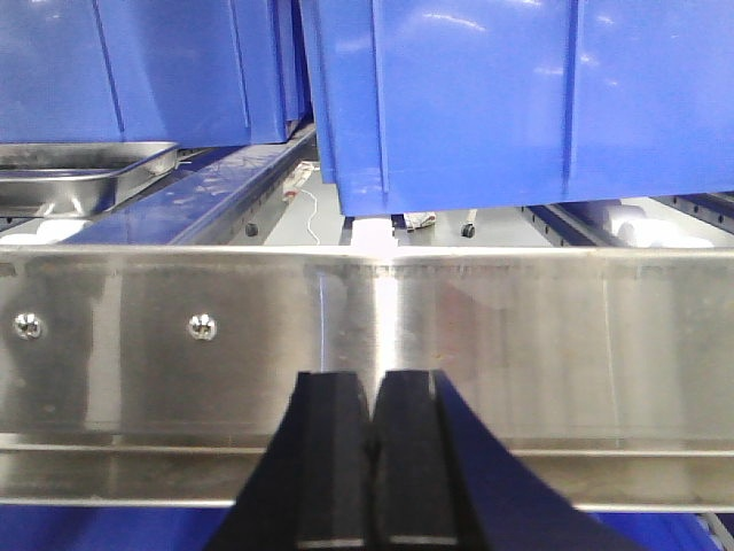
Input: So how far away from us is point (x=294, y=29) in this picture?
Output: 57.9 cm.
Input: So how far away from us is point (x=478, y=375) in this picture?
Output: 20.6 cm.
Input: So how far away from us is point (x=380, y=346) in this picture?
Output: 20.6 cm.
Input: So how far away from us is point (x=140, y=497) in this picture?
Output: 21.5 cm.
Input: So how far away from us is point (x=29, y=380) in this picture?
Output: 20.0 cm.
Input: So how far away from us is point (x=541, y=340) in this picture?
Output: 20.2 cm.
